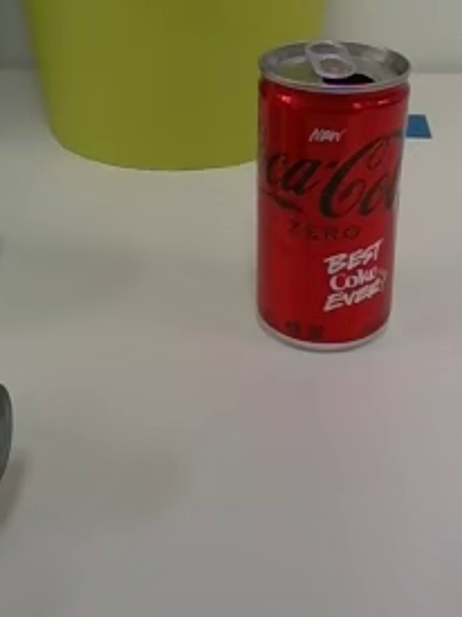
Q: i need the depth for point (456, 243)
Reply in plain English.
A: It's 401 millimetres away.
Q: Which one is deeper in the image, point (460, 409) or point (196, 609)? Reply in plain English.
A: That's point (460, 409).
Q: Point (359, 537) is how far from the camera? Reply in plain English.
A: It's roughly 260 millimetres from the lens.
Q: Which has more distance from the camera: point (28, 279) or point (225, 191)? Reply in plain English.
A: Probably point (225, 191).
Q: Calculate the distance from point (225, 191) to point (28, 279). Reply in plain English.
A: Just about 118 millimetres.
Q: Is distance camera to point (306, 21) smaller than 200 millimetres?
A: no
